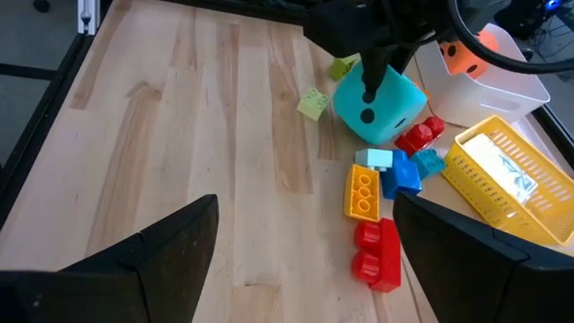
Measured along the approach axis, the fingertips are short of the red double brick at (x=377, y=253) by 13.6 centimetres.
Distance from the fingertips to the orange brick at (x=364, y=194): 22.4 centimetres.
The lateral move that lines the hand up with the red double brick at (x=377, y=253) is 7.7 centimetres to the right.
Aiming the end effector at the red double brick at (x=377, y=253) requires, in the camera image, a move down.
